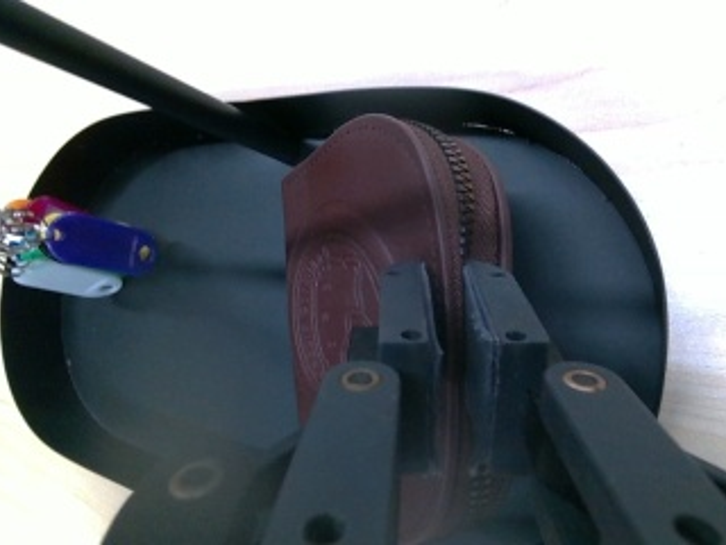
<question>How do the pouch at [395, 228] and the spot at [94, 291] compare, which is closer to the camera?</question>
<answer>the pouch at [395, 228]</answer>
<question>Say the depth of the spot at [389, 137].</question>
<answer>125 millimeters</answer>
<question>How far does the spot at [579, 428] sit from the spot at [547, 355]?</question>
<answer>19 millimeters</answer>
